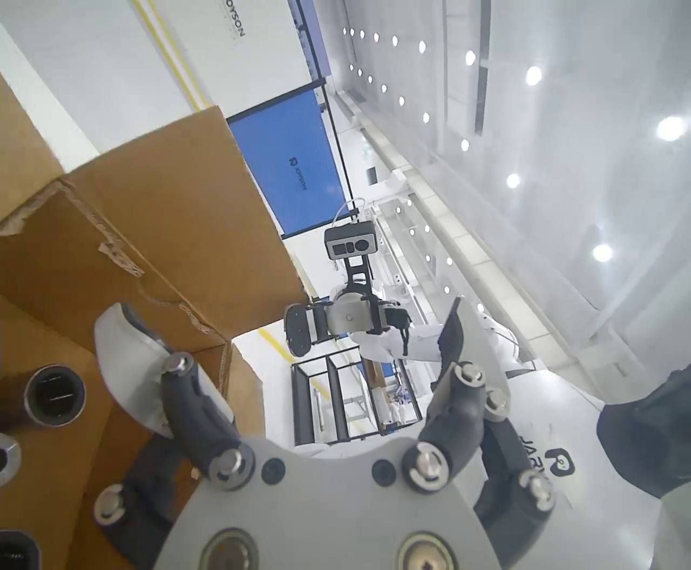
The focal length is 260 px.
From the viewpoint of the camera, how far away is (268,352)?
7.593ft

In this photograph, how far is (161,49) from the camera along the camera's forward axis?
186.8 centimetres

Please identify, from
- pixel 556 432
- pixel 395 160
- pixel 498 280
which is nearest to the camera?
pixel 556 432

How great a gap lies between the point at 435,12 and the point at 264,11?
453.6 cm

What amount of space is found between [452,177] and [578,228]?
2798mm

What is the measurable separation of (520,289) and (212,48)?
245.89 inches

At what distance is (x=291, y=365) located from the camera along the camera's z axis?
104.16 inches

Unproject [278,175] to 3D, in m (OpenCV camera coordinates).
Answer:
(-0.569, -1.260, 2.827)

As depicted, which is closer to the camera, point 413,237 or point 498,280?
point 498,280

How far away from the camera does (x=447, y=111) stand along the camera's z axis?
5.21m

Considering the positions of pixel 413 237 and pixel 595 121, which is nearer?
pixel 595 121

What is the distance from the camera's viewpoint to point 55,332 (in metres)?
0.23

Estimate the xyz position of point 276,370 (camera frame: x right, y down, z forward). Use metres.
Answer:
(-0.489, 0.731, 2.344)

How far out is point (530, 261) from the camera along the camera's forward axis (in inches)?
194.38

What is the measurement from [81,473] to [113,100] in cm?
191.3

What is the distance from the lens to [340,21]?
5075 mm

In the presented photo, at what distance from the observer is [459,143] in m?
5.33

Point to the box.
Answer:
(161, 215)
